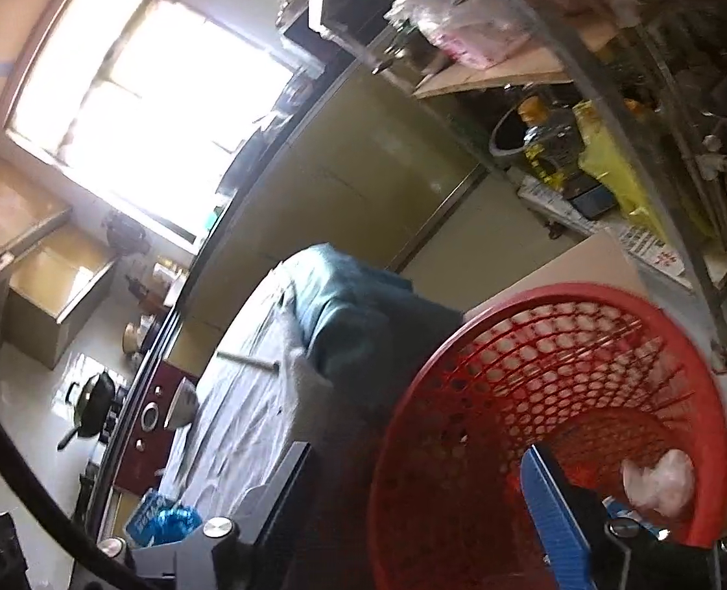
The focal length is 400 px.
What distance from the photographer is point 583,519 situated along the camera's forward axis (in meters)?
0.066

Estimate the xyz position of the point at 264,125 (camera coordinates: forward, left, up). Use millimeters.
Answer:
(1612, 446, 747)

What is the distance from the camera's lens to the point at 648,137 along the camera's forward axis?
0.974 feet

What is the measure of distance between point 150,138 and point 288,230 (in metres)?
1.132

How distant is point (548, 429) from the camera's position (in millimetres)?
308

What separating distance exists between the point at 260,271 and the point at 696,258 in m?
1.522

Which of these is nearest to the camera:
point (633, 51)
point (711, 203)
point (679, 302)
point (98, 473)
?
point (633, 51)

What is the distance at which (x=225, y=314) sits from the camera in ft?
5.593

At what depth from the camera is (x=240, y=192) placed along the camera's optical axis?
1.511 meters

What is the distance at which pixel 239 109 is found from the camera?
1.900 meters

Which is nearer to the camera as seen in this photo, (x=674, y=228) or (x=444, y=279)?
(x=674, y=228)

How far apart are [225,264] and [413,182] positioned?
83.8cm

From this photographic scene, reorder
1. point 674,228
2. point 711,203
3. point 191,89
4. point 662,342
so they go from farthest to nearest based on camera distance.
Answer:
point 191,89
point 674,228
point 711,203
point 662,342

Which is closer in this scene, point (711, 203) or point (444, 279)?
point (711, 203)

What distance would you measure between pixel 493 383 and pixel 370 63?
810 millimetres

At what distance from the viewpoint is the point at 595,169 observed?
1.465 ft

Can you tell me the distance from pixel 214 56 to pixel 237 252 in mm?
1140

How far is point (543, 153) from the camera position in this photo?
2.043 ft

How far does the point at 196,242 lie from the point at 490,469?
2201 millimetres

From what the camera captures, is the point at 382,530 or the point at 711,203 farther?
the point at 711,203

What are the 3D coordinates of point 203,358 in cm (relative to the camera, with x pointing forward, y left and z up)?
(151.8, 65.6, -24.0)

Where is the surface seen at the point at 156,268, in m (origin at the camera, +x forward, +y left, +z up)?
(1.962, 1.126, 0.171)

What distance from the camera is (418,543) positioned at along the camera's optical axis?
24.5 centimetres
